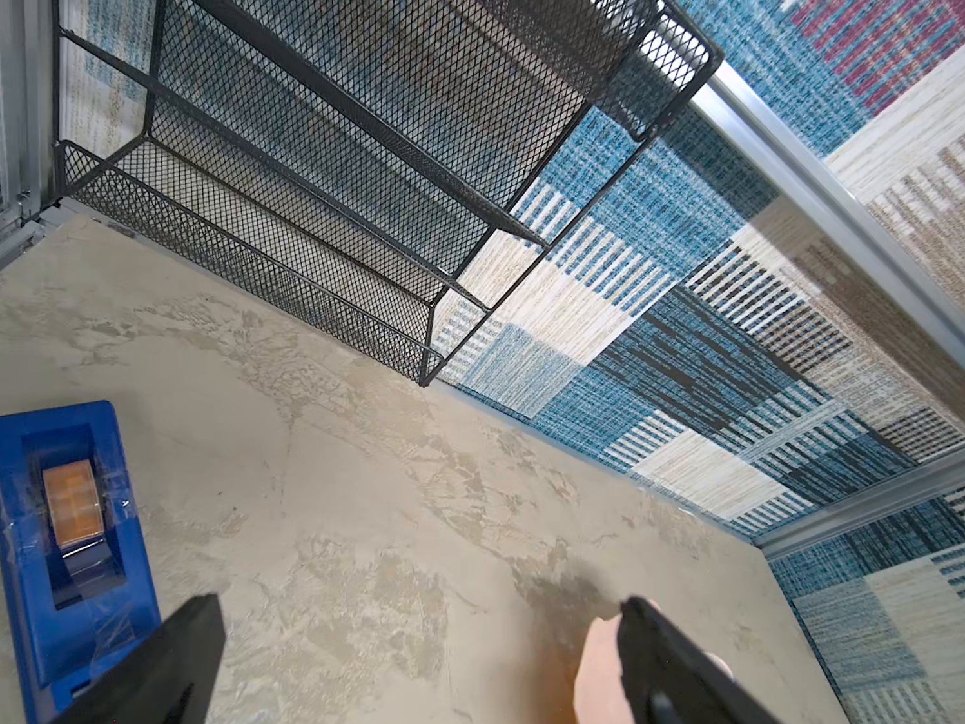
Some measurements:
Work out how far the blue tape dispenser at (71, 535) is from the camera's viewpoint.
a: 45.1cm
b: 91.9cm
c: 22.1cm
d: 187.3cm
Answer:
c: 22.1cm
Determine whether the blue tape dispenser at (71, 535) is positioned to the right of the gripper in the frame.
a: No
b: Yes
Answer:
a: No
